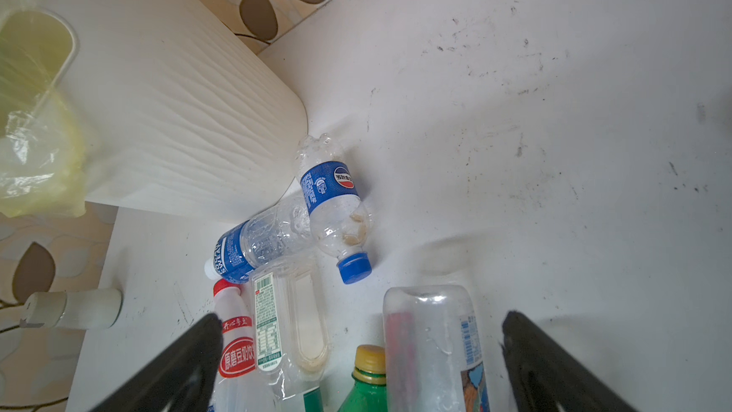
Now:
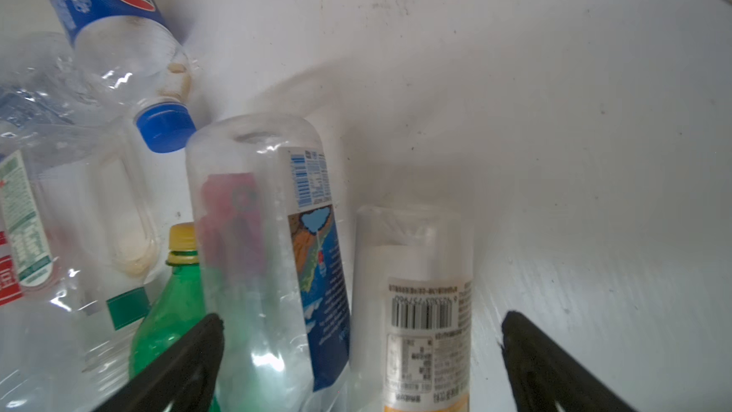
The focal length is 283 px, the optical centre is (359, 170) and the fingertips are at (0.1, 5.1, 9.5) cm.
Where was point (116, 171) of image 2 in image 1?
[305, 285]
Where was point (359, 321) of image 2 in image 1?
out of view
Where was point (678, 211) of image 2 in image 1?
out of view
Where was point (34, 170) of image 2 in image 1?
[276, 287]
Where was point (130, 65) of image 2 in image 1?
[338, 224]
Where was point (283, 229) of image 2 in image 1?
[456, 381]
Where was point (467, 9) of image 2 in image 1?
[596, 210]
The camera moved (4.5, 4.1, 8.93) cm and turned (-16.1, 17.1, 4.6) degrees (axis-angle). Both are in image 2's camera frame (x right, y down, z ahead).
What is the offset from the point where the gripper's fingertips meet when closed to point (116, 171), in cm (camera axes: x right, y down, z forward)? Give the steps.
Same point in image 1: (305, 285)
Lens distortion: small
Corrected for the turn = (305, 285) rotated by (16.1, -17.1, -4.6) degrees = (224, 214)
Shift in x = 224 - 116 = 108 px
Pixels from centre = 224 - 359 = -135 px
Depth = (focal length * move right - pixels from centre * move ahead) / shift = (283 * 4.5 - (-135) * 8.93) / 108 = (1273.5 - (-1205.55)) / 108 = 2479.05 / 108 = 23.0 cm
Right of the camera ≈ -19.9 cm
Down from the camera ≈ 0.1 cm
Offset = (right, down, depth) - fingertips = (-19.9, 0.1, 23.0) - (0.1, 5.1, 9.5) = (-20.0, -5.0, 13.5) cm
Is that point where the fingertips would close? no
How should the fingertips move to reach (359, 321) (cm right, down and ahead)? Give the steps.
Same point in image 1: out of view, so can't triangulate
Depth ≈ 13.1 cm
Right of the camera ≈ 0.0 cm
Down from the camera ≈ 6.5 cm
Offset = (right, down, depth) - fingertips = (0.0, 6.5, 13.1) - (0.1, 5.1, 9.5) = (-0.1, 1.4, 3.6) cm
Is that point where the fingertips would close? no
